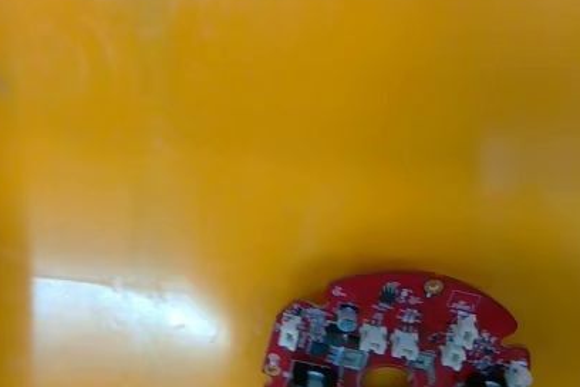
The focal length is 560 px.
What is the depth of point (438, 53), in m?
0.165
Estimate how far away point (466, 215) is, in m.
0.185
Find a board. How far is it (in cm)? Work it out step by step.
Position in the image: (394, 367)
Endpoints: (265, 357), (529, 357)
Size in the image = 529 - 265 = 264 px
Real size ≈ 9.4 cm
Depth = focal length × real size / size in the image = 560 × 9.4 / 264 = 19.9 cm
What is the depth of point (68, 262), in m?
0.197
